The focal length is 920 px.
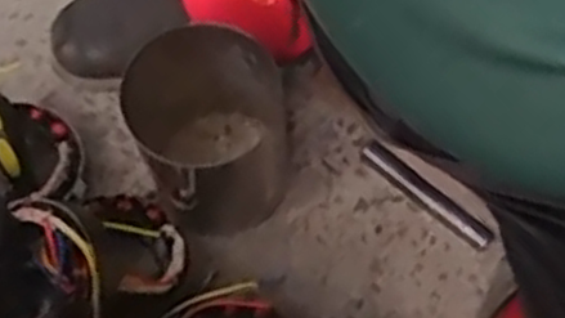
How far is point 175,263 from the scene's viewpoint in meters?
0.78

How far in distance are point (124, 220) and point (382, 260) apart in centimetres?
22.6

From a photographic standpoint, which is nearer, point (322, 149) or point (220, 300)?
point (220, 300)

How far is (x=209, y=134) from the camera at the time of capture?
0.88 m

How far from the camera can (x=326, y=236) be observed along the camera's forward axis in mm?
825

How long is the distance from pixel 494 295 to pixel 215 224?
25.7cm

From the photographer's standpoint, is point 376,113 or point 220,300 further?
point 220,300

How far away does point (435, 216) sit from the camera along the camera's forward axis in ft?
2.71

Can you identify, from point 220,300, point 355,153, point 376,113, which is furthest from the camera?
point 355,153

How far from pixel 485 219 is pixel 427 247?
0.06m

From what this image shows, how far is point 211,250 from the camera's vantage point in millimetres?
834

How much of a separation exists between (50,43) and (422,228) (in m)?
0.40

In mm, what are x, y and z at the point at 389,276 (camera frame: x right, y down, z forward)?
(95, 104, 810)

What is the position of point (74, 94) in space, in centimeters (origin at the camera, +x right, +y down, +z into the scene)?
(-19.4, -6.0, 89.6)

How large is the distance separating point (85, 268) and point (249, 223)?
166mm

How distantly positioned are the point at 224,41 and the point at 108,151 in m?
0.20

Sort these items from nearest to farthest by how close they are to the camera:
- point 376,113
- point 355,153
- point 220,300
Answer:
point 376,113 < point 220,300 < point 355,153

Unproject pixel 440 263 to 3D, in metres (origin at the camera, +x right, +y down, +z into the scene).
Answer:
(0.141, 0.093, 0.810)

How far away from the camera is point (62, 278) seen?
70.7 cm

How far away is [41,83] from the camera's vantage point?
2.949ft

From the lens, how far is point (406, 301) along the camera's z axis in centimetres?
79.8

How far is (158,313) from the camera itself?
75.2 cm

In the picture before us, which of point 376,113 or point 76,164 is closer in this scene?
point 376,113
